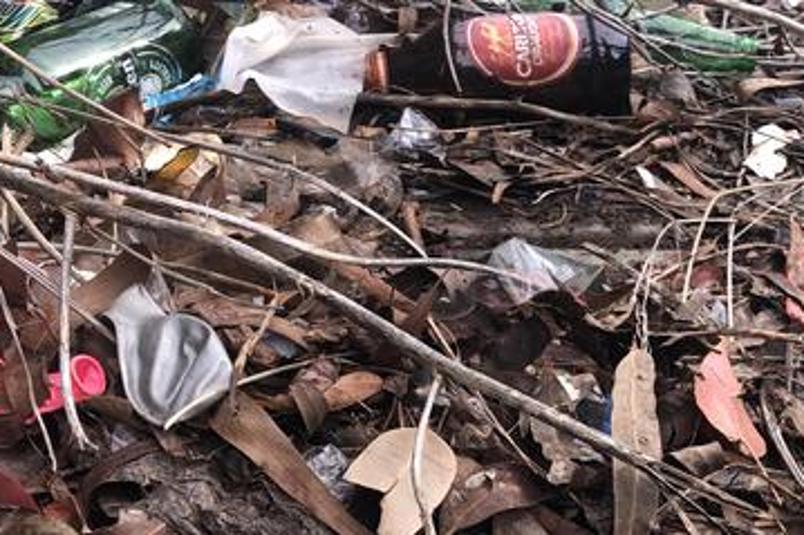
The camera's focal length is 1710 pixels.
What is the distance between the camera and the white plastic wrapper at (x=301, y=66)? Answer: 1110mm.
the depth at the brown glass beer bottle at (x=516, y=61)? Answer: 1101mm.
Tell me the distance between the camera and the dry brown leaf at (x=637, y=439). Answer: 819mm.
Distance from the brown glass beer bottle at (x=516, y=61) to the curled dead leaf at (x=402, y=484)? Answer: 421mm.
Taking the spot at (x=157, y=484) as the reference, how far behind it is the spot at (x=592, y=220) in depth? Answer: 285mm.
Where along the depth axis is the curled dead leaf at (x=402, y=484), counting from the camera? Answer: 769mm.
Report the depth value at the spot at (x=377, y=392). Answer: 820mm.
